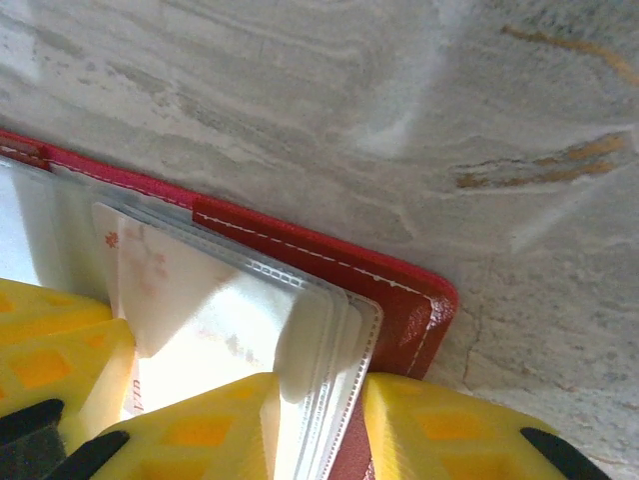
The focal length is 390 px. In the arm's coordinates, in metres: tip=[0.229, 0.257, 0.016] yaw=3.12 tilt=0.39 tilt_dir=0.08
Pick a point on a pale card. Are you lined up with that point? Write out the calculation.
Pale card: at (189, 320)
Going straight down, the gripper lands at: (325, 388)
Gap right in the image: about -0.034 m
Gap up in the image: about 0.012 m
Image right, in the arm's axes = (cos(yaw), sin(yaw)) = (cos(3.12), sin(3.12)) = (-1.000, 0.022)
Image up, in the arm's axes = (-sin(yaw), cos(yaw)) = (-0.022, -1.000)
Move = gap right * image right + gap up * image up = -0.034 * (-1.000, 0.022) + 0.012 * (-0.022, -1.000) = (0.034, -0.013) m
Target = tip + move = (0.229, 0.257) + (0.034, -0.013) = (0.263, 0.244) m
Distance to move = sqrt(0.034^2 + (-0.013)^2) = 0.036 m
Lined up (within 0.02 m)? 0.036 >= 0.02, so no
